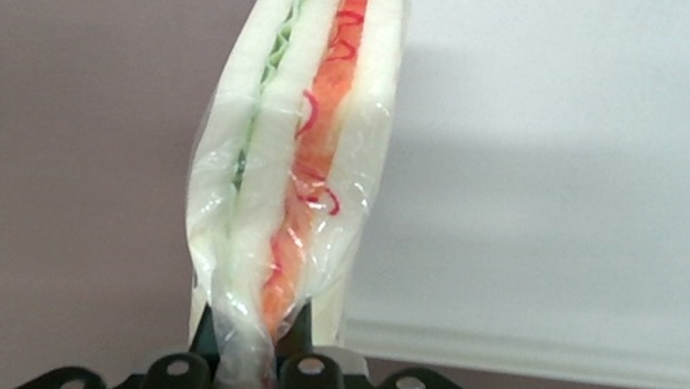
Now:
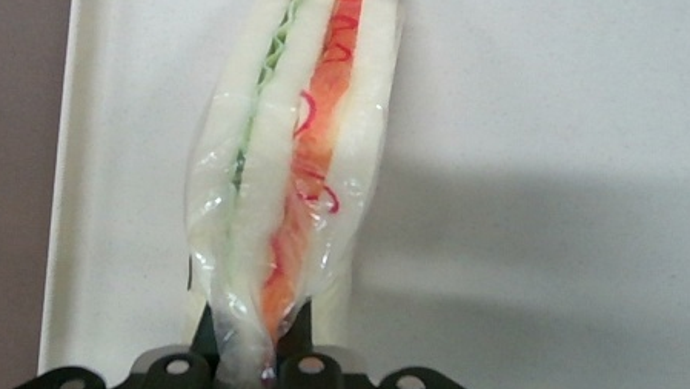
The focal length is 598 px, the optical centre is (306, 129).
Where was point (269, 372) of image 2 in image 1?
moved
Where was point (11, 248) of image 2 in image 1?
hidden
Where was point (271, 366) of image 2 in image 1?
moved
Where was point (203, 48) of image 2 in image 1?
hidden
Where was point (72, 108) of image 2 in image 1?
hidden
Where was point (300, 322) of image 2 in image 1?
on the gripper
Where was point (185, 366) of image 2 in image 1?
on the gripper
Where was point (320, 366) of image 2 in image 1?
on the gripper
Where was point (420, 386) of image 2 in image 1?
on the gripper
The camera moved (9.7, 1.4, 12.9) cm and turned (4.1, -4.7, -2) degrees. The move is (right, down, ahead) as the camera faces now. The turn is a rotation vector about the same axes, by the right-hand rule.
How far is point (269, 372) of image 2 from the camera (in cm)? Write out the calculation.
Same point in image 1: it moved, so can't triangulate
Depth by eye ≈ 12.7 cm
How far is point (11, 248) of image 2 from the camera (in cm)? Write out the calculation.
Same point in image 1: hidden, so can't triangulate
Depth by eye ≈ 23.9 cm
